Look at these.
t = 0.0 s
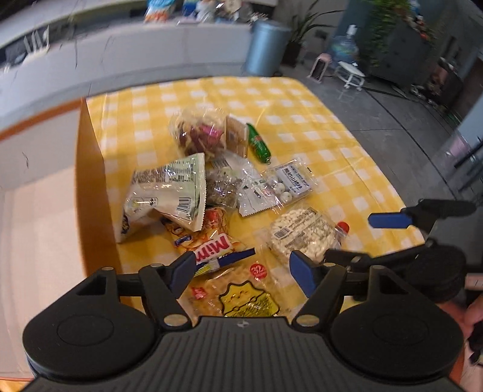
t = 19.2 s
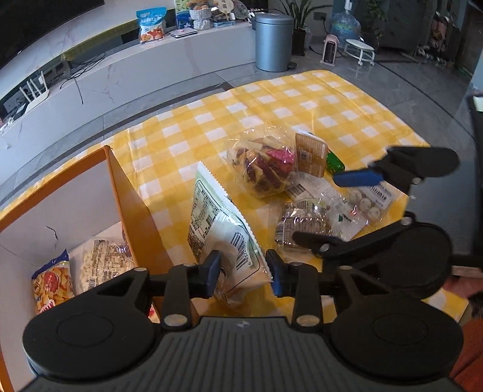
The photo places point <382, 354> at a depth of 0.040 m.
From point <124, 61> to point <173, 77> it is 0.342 m.
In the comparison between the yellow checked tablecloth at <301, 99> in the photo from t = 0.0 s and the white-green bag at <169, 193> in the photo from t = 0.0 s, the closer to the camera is the white-green bag.
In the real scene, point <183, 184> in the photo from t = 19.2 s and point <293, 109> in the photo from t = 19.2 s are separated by 0.242 m, point to point.
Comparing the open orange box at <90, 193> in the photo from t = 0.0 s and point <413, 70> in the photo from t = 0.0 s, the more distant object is point <413, 70> in the photo from t = 0.0 s.
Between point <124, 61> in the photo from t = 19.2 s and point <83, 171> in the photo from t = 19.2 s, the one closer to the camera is point <83, 171> in the photo from t = 19.2 s.
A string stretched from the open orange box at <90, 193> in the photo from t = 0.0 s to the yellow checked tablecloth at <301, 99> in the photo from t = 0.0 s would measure 0.497 m.
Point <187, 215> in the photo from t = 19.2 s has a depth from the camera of 0.268 m.
